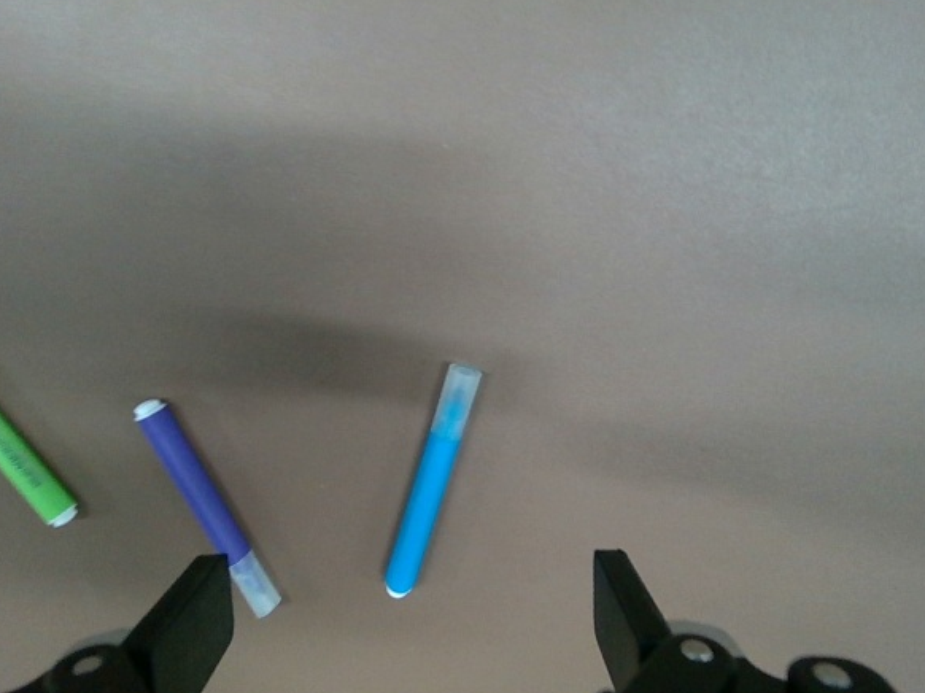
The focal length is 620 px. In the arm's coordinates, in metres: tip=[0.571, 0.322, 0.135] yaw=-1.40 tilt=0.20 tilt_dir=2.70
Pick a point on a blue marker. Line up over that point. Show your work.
Blue marker: pixel (461, 382)
Spot straight below the gripper: (461, 384)
Gap right in the picture ≈ 0.000 m
Gap up in the picture ≈ 0.001 m
Picture right, in the arm's axes = (cos(yaw), sin(yaw)) = (cos(-1.40), sin(-1.40)) = (0.170, -0.985)
Picture up, in the arm's axes = (-sin(yaw), cos(yaw)) = (0.985, 0.170)
Move = gap right · picture right + gap up · picture up = 0.000 · (0.170, -0.985) + 0.001 · (0.985, 0.170) = (0.001, 0.000) m
Target = tip + move = (0.571, 0.322) + (0.001, 0.000) = (0.572, 0.322) m
Length of the move = √(0.001² + 0.000²) = 0.001 m
Lined up to begin with (within 0.02 m)? 0.001 < 0.02, so yes
